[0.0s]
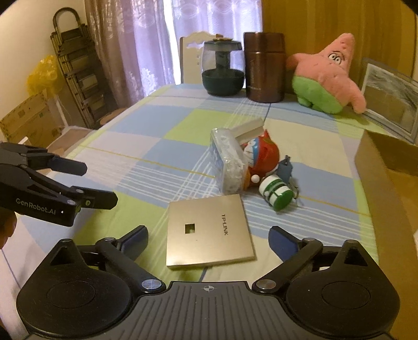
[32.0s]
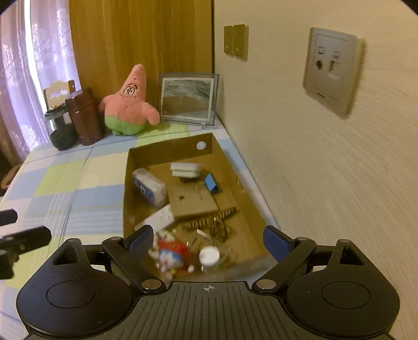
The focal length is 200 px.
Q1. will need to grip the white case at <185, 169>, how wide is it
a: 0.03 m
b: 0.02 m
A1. a

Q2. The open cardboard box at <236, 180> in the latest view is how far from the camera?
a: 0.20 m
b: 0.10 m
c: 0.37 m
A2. c

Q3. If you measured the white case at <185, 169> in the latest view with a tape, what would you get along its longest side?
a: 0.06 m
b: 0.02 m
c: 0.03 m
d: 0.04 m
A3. a

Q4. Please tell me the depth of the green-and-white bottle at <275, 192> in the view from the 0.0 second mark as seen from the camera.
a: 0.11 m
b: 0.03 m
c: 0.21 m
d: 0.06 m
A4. c

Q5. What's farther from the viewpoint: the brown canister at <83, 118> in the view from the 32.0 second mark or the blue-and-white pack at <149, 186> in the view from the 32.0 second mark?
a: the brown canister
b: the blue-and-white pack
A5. a

